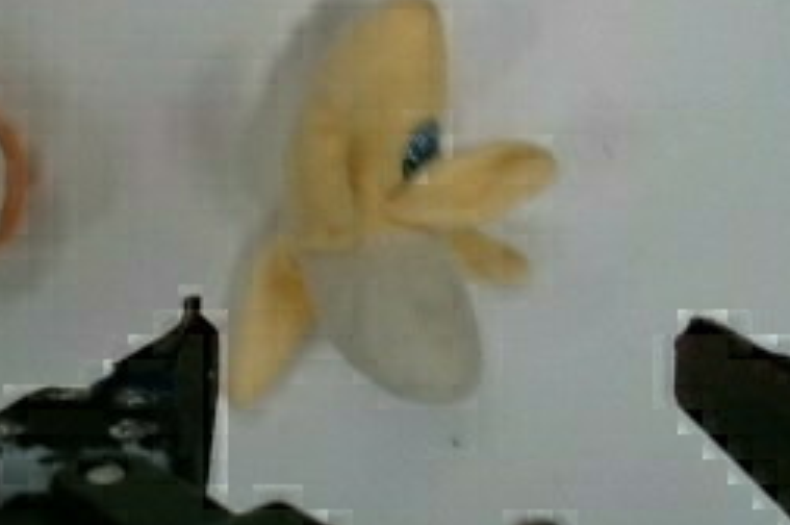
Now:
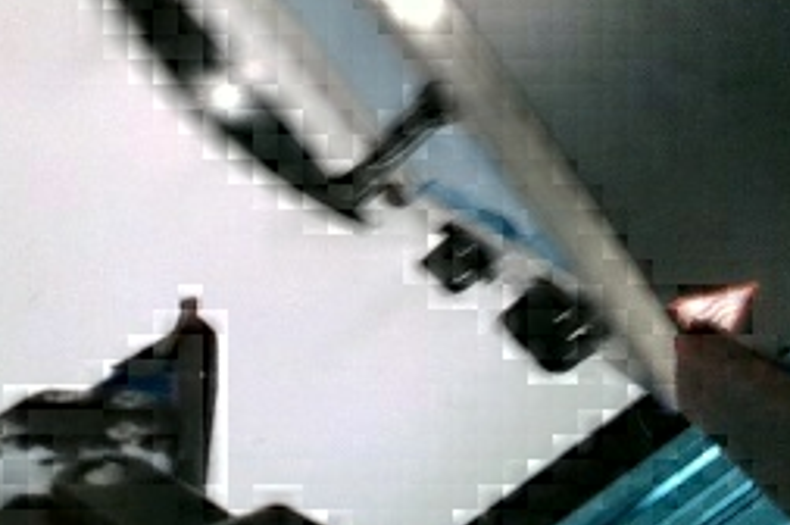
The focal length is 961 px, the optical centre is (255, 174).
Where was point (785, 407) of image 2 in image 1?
on the gripper
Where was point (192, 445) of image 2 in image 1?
on the gripper
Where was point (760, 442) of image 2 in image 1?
on the gripper
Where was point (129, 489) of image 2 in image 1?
on the gripper
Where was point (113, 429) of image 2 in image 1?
on the gripper
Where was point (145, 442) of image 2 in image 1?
on the gripper
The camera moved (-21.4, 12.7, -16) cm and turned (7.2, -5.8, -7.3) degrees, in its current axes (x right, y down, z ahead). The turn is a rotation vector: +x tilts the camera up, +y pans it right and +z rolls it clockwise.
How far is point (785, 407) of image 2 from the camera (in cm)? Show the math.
Match in image 1: it moves with the camera, so can't triangulate
Depth by eye ≈ 13.8 cm
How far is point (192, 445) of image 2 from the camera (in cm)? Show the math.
Match in image 1: it moves with the camera, so can't triangulate
Depth by eye ≈ 11.4 cm
